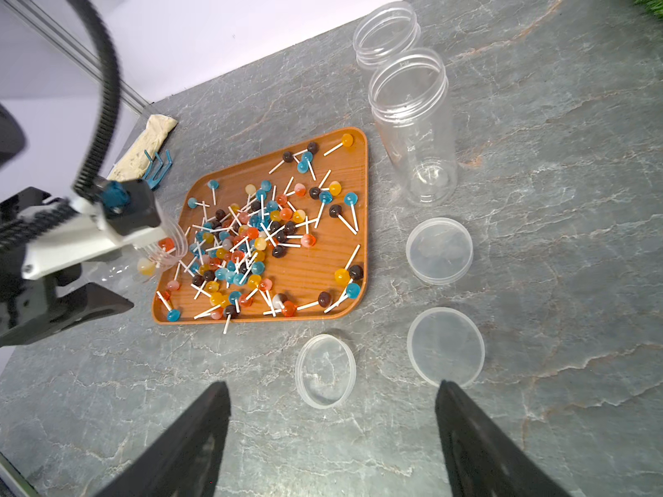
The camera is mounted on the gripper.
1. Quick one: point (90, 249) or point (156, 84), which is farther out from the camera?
point (156, 84)
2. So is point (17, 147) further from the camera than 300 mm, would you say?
Nope
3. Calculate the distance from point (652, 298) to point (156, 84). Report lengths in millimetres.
949
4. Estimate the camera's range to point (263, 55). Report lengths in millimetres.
564
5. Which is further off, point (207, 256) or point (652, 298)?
point (207, 256)
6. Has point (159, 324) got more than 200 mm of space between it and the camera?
Yep
